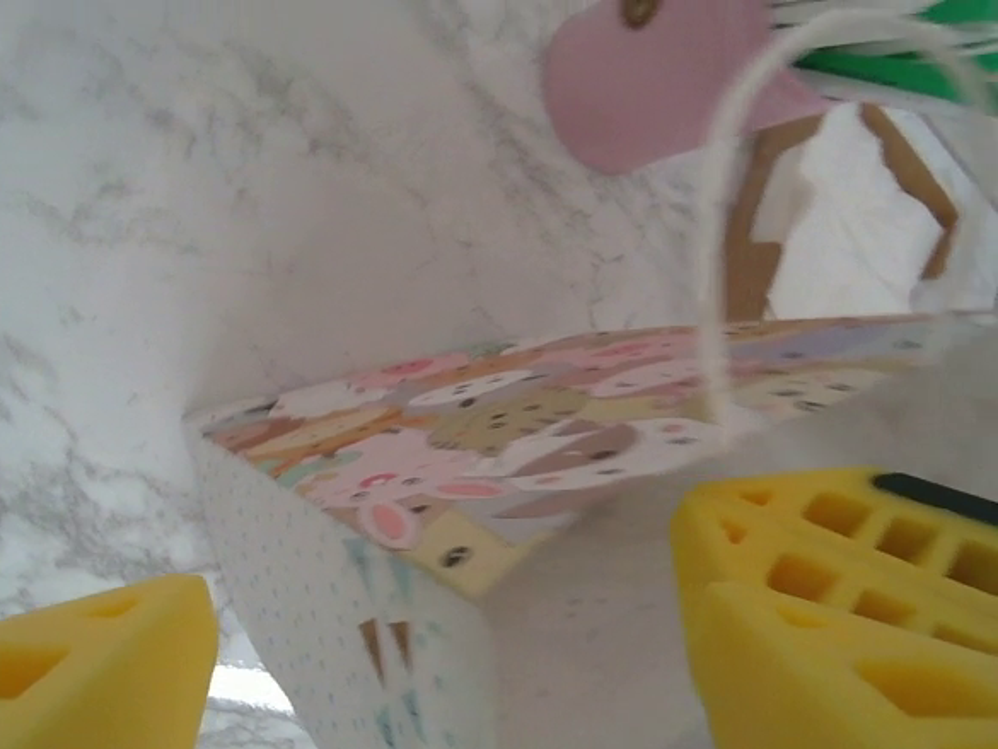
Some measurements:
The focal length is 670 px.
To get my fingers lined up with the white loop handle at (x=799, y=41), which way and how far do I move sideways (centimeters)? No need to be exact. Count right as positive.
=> +15
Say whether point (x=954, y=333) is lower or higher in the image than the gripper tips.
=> higher
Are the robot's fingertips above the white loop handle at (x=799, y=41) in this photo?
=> no
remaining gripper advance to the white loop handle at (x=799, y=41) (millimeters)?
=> 272
